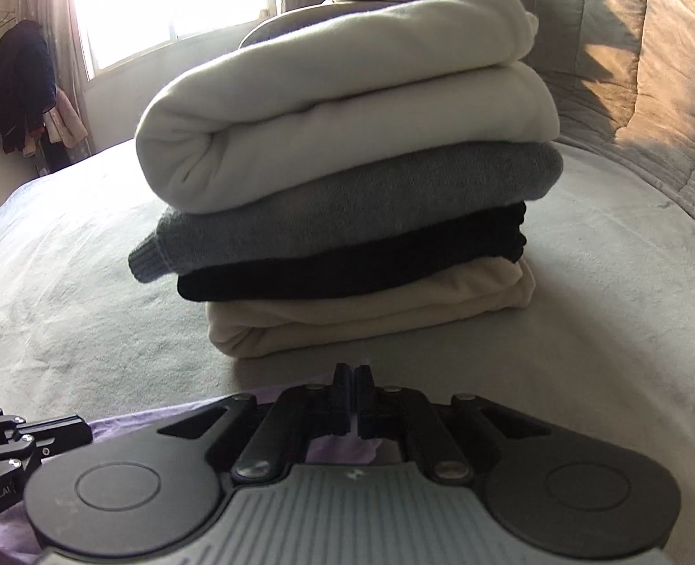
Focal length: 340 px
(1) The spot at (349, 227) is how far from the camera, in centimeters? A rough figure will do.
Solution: roughly 14 centimeters
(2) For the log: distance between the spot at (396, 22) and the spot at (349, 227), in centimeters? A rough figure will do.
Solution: roughly 9 centimeters
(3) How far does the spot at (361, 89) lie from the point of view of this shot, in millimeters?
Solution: roughly 113 millimeters
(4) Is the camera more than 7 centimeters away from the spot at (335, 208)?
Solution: yes
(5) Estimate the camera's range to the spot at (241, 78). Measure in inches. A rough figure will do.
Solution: roughly 4 inches
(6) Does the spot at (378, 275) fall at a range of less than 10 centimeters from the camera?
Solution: no
